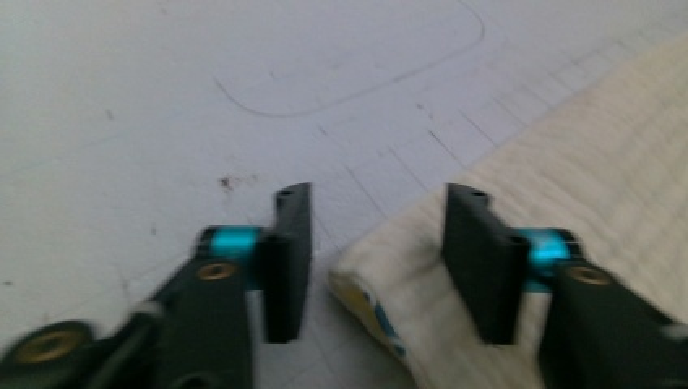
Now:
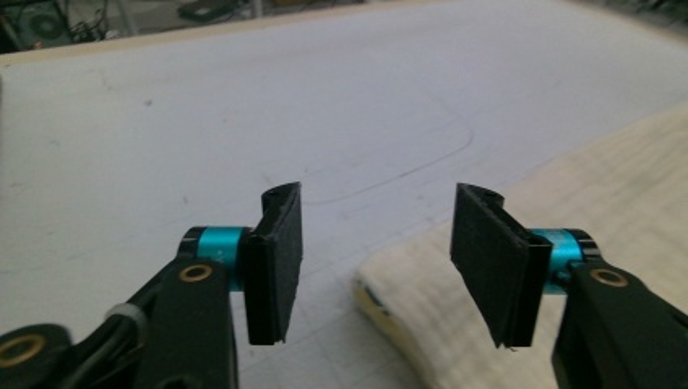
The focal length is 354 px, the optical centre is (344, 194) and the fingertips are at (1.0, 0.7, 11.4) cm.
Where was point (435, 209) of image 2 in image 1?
[439, 121]
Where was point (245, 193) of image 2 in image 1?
[193, 104]
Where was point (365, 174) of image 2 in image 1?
[349, 78]
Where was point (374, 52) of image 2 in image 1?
out of view
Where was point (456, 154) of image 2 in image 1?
[465, 53]
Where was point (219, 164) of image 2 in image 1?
[158, 68]
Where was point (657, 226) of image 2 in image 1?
out of view
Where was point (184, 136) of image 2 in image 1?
[109, 33]
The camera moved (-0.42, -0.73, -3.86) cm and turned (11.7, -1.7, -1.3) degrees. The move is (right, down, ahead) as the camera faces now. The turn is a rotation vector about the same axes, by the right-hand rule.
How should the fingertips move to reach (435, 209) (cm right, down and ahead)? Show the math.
In image 1: (439, 121)
Lens distortion: small
Without the rotation = (439, 121) rotated by (-11.7, 1.7, 1.3) degrees = (449, 196)
Parallax in x = 449 - 435 = 14 px
Pixels from centre = 449 - 344 = 105 px
Depth = (focal length * move right - pixels from centre * move ahead) / parallax = (354 * (-0.42) - 105 * (-3.86)) / 14 = (-148.68 - (-405.3)) / 14 = 256.62 / 14 = 18.3 cm
Right of the camera = (x - centre x) * depth / focal length = (435 - 344) * 18.3 / 354 = 4.7 cm
Down from the camera = (y - centre y) * depth / focal length = (209 - 194) * 18.3 / 354 = 0.8 cm
Offset = (right, down, depth) - fingertips = (4.7, 0.8, 18.3) - (1.0, 0.7, 11.4) = (3.7, 0.1, 6.9) cm
Would the fingertips close on that exact spot? no
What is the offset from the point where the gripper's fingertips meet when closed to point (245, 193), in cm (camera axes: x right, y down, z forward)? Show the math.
In image 1: (193, 104)
Lens distortion: small
Without the rotation = (193, 104) rotated by (-11.7, 1.7, 1.3) degrees = (211, 176)
Parallax in x = 211 - 245 = -34 px
Pixels from centre = 211 - 344 = -133 px
Depth = (focal length * move right - pixels from centre * move ahead) / parallax = (354 * (-0.42) - (-133) * (-3.86)) / (-34) = (-148.68 - 513.38) / (-34) = -662.06 / (-34) = 19.5 cm
Right of the camera = (x - centre x) * depth / focal length = (245 - 344) * 19.5 / 354 = -5.5 cm
Down from the camera = (y - centre y) * depth / focal length = (193 - 194) * 19.5 / 354 = -0.1 cm
Offset = (right, down, depth) - fingertips = (-5.5, -0.1, 19.5) - (1.0, 0.7, 11.4) = (-6.5, -0.8, 8.1) cm
Would the fingertips close on that exact spot? no
